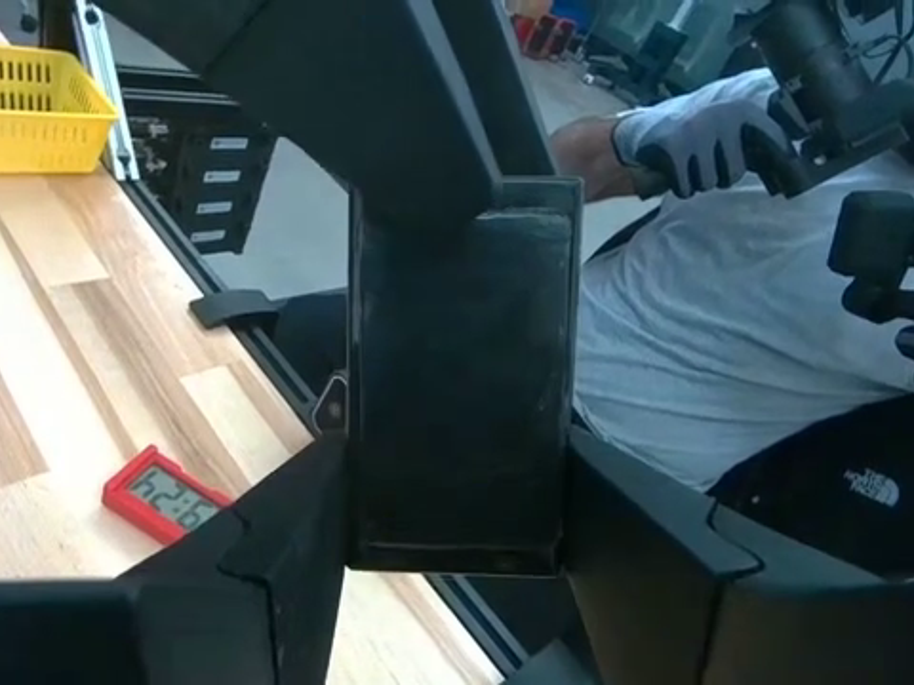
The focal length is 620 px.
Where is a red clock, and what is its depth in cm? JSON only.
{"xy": [157, 497], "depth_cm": 30.8}
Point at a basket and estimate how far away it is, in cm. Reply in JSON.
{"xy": [18, 86], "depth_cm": 51.4}
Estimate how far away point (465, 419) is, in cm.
9.5
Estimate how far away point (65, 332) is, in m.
0.379
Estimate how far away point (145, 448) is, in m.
0.322
